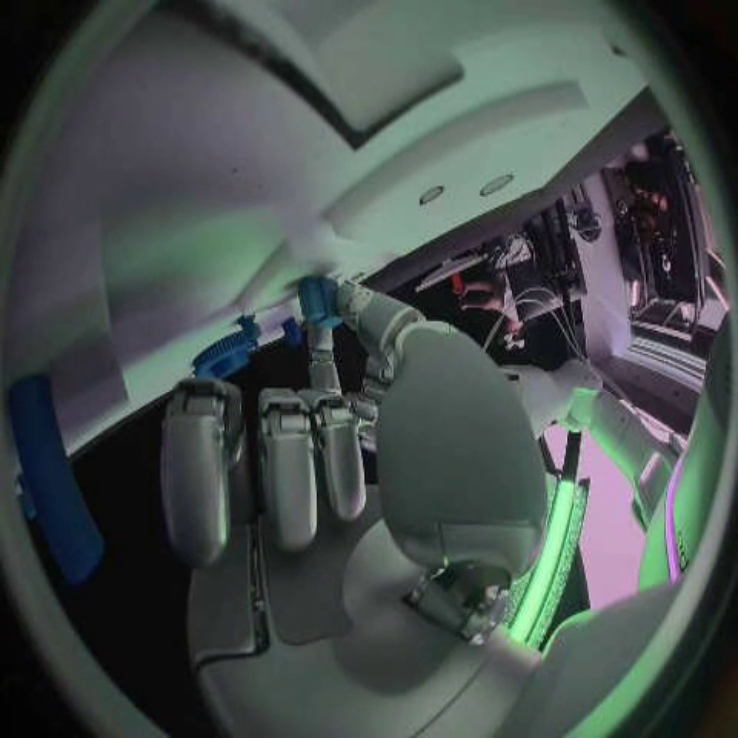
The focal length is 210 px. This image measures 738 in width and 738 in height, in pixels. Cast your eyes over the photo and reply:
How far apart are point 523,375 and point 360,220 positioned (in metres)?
0.333

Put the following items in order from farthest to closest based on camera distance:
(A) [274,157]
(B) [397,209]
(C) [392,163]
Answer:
(B) [397,209] > (C) [392,163] > (A) [274,157]

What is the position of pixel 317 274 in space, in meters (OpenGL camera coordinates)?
(-0.029, 0.048, -0.122)

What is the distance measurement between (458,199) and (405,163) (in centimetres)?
5.7

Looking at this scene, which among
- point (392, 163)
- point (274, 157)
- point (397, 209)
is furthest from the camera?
point (397, 209)

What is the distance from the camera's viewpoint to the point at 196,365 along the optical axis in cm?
14.6

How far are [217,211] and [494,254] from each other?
1.475m

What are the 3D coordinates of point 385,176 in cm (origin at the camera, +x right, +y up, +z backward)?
(0.8, 5.8, -6.4)

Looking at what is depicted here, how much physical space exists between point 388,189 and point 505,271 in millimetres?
1484

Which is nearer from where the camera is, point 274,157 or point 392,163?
point 274,157

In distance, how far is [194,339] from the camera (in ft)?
0.348

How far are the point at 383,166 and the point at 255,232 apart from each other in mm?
51

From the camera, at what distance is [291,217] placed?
6.7 cm

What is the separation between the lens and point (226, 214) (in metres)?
0.047

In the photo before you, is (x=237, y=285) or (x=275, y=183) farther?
(x=237, y=285)

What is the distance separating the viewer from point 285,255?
8.3cm

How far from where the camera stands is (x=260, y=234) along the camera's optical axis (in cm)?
6.5

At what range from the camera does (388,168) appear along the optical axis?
0.204 feet

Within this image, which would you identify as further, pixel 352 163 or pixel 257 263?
pixel 257 263

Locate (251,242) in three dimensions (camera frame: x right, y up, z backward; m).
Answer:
(-0.043, 0.039, -0.066)

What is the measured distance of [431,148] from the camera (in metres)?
0.054

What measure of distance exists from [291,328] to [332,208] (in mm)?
174

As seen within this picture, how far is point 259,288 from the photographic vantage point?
93 mm
